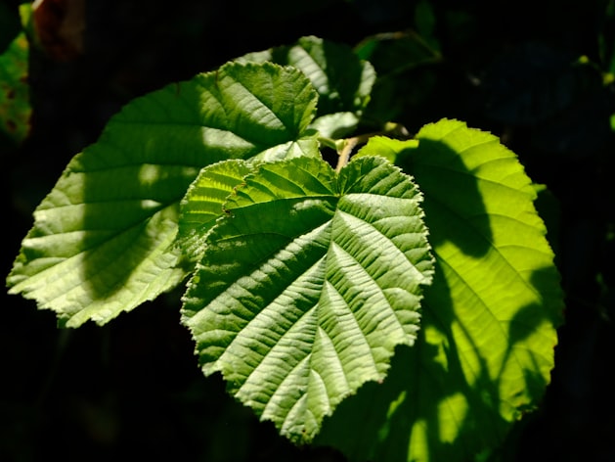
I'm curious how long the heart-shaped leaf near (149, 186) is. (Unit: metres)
Approximately 0.090 metres
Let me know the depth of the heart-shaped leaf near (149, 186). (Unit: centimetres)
Approximately 26.4 centimetres
